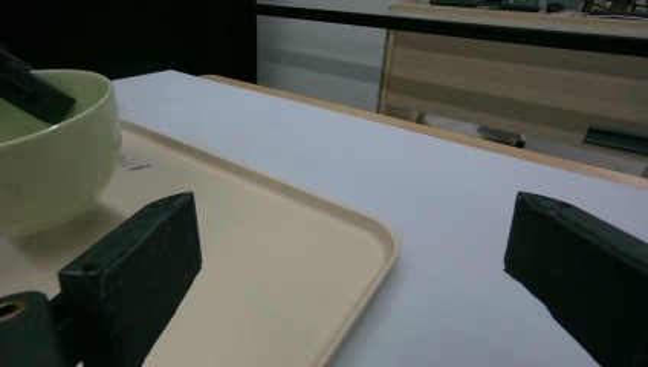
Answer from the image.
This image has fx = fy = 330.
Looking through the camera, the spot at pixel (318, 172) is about 330mm away.
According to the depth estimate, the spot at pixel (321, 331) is 175mm from the camera.
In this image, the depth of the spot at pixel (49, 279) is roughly 195mm.
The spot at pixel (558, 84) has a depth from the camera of 1138mm.
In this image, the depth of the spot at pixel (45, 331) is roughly 49mm.
